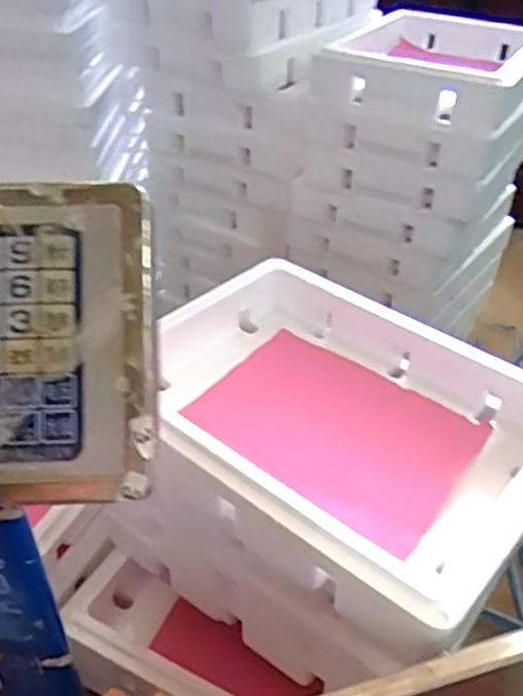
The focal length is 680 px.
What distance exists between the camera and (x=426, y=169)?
0.92m

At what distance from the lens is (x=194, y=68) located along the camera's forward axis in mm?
1044

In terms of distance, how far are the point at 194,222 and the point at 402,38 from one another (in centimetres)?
44.6

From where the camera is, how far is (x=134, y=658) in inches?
24.48

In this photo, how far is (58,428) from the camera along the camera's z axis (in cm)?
30.9

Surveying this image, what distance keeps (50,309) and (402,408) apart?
1.268 ft

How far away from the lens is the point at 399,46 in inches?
43.32

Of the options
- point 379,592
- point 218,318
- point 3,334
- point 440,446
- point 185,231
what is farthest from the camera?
point 185,231

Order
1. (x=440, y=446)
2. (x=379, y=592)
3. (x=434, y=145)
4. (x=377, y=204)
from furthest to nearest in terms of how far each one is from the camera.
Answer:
(x=377, y=204) → (x=434, y=145) → (x=440, y=446) → (x=379, y=592)

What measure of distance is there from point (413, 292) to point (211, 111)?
0.41 metres

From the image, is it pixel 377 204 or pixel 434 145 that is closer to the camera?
pixel 434 145

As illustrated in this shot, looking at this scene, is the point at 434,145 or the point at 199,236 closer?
the point at 434,145

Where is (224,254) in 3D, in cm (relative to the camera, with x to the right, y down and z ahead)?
(-6.4, -16.4, 120.9)

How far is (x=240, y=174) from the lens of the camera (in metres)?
1.09

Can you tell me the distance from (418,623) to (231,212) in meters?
0.86

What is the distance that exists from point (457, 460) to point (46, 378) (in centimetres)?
38.5

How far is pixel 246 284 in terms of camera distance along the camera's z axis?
666 millimetres

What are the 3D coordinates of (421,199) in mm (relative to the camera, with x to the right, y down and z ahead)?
(219, -203, 945)

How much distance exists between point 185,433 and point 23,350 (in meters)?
0.19

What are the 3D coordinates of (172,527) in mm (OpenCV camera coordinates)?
(-81, 163, 615)

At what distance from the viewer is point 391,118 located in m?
0.91

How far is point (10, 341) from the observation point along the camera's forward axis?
31.2cm

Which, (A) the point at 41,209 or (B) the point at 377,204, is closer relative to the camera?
(A) the point at 41,209
